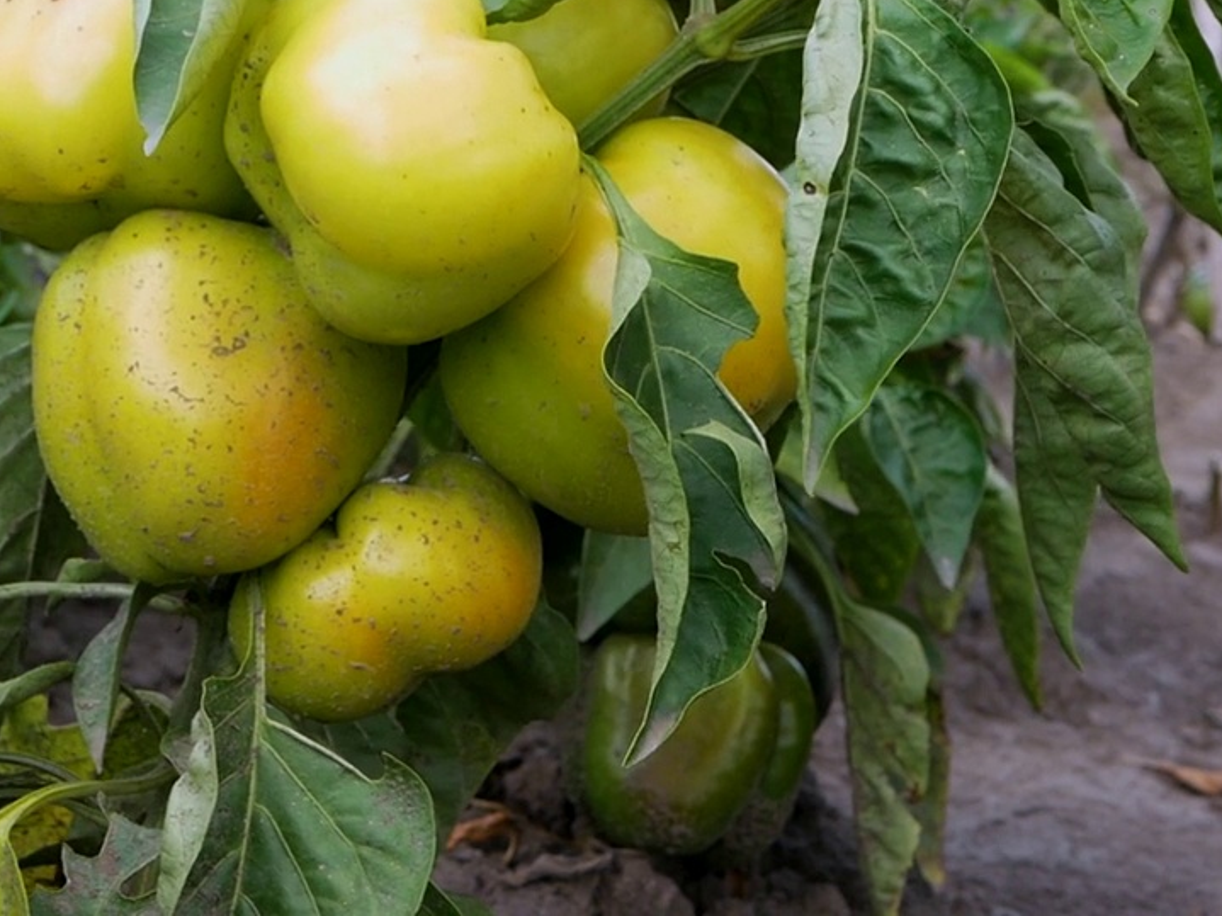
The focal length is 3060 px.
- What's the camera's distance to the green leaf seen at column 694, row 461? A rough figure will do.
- roughly 680 mm
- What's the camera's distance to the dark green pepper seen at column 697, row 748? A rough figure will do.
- roughly 895 mm
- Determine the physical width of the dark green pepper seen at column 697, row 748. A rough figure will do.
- roughly 71 mm
